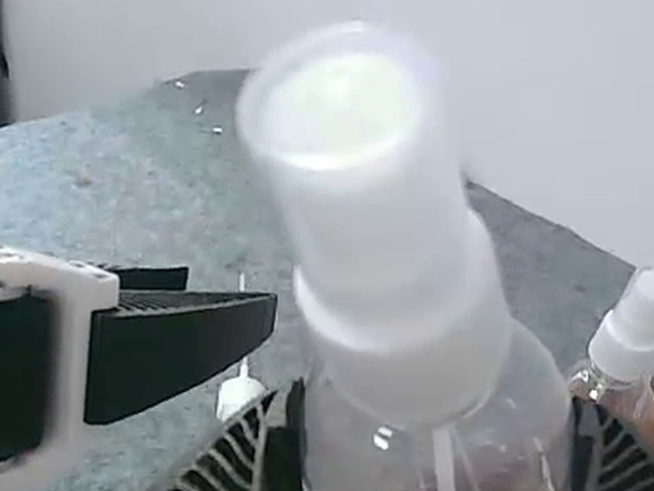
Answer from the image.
am i right that the spot at pixel (117, 252) is further from camera than the spot at pixel (278, 373)
(yes/no)
Answer: Yes.
Could you check which is nearer to the camera, the spot at pixel (519, 80) or the spot at pixel (325, 446)?
Answer: spot at pixel (325, 446)
Which would the camera see as farther away: the spot at pixel (477, 146) or the spot at pixel (561, 278)?
Answer: spot at pixel (477, 146)
